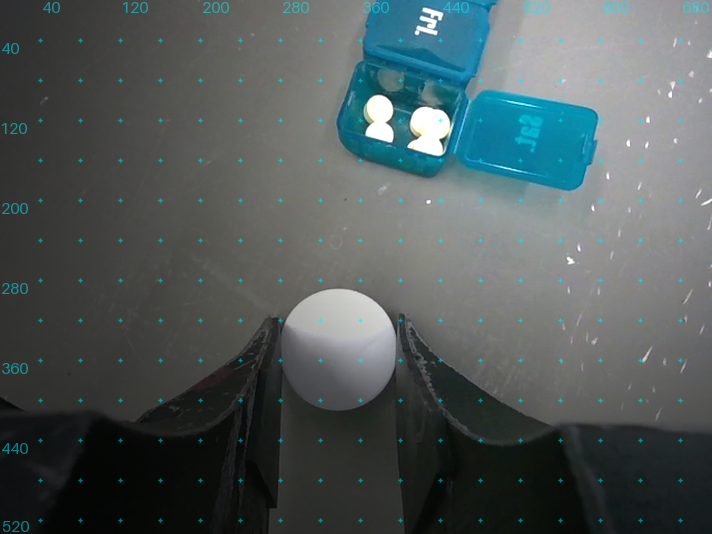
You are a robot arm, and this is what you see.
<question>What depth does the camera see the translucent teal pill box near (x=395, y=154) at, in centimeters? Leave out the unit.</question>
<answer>14.7</answer>
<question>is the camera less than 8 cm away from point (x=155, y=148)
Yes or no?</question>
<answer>no</answer>
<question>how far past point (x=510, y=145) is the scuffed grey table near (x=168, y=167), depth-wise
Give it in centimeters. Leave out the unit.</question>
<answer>2.6</answer>
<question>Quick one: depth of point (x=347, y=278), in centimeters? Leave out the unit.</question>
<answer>15.7</answer>
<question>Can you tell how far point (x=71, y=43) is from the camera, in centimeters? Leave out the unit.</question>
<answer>17.4</answer>
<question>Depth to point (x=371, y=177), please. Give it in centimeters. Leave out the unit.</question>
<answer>16.3</answer>
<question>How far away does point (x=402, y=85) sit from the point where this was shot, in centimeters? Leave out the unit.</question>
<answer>15.3</answer>
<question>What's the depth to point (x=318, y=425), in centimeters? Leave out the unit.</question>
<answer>14.9</answer>
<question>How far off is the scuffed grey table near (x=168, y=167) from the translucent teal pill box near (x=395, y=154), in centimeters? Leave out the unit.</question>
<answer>8.6</answer>
